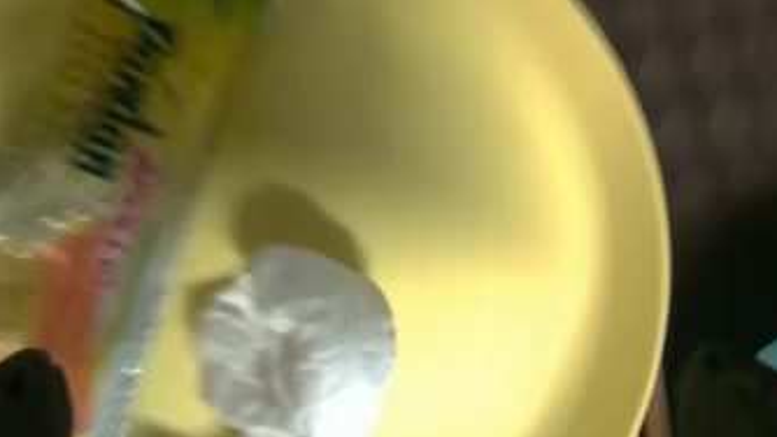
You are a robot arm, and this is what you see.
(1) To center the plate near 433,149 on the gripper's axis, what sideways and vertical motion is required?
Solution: The gripper should go 1.7 cm right and 2.0 cm down.
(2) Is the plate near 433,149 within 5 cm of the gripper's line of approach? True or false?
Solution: True
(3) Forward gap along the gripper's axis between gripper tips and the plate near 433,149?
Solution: Around 10.0 cm forward.
